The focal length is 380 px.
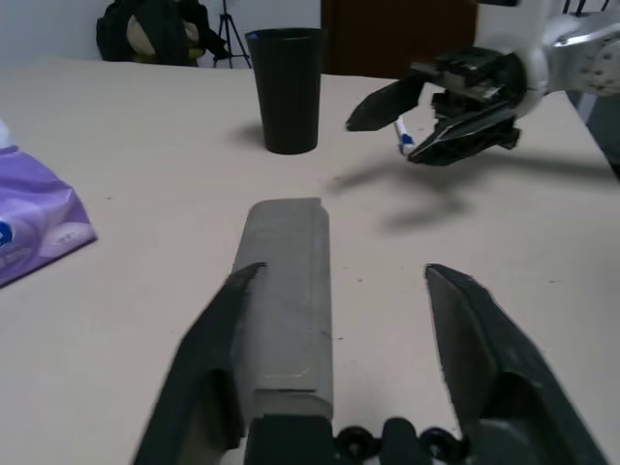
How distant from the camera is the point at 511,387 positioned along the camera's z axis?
0.070 m

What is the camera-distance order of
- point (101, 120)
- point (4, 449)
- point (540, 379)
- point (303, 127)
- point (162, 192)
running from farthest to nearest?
point (101, 120), point (303, 127), point (162, 192), point (4, 449), point (540, 379)

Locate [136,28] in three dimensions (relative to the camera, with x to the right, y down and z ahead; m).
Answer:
(-0.952, -1.103, 2.060)

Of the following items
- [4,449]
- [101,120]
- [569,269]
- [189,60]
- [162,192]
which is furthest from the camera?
[189,60]

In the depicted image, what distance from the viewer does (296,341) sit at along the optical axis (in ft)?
0.577

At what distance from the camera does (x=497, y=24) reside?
282 millimetres

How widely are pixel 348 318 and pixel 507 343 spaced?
0.491 feet

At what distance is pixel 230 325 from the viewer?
3.24 inches

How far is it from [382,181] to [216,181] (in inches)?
6.33

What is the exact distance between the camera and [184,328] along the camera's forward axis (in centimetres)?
22.0

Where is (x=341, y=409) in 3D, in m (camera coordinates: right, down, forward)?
(0.014, 0.082, 0.176)

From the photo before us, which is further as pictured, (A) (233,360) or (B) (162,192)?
(B) (162,192)

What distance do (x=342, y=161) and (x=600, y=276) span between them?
0.805 ft

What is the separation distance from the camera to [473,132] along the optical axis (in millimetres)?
269

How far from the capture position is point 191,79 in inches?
30.38

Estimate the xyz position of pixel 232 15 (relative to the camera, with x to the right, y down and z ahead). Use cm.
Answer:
(-59.2, -160.9, 283.5)

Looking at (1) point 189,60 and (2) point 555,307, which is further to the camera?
(1) point 189,60

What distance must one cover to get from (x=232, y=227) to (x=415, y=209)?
0.150 m

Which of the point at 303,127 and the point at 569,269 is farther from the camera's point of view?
the point at 303,127

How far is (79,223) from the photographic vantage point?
27.7 centimetres

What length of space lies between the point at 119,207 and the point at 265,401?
0.254m

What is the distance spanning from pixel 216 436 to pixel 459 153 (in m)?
0.259

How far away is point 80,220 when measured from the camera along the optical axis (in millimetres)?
277
